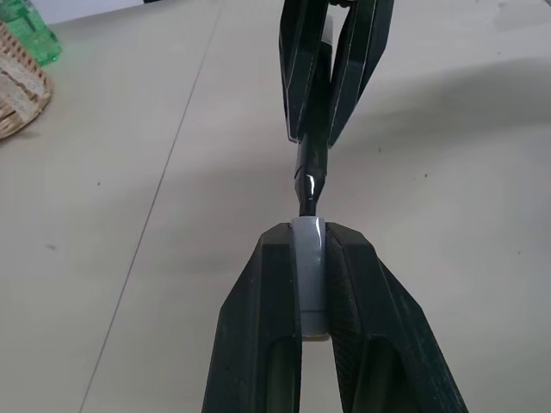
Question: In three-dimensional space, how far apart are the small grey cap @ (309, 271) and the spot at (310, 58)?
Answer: 7.1 cm

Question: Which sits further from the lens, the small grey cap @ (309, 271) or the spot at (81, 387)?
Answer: The spot at (81, 387), I'd say.

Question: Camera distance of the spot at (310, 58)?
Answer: About 11.2 cm.

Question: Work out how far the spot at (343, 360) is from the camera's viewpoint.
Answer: 7.0 cm from the camera.

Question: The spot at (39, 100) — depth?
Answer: It's 42.6 cm away.

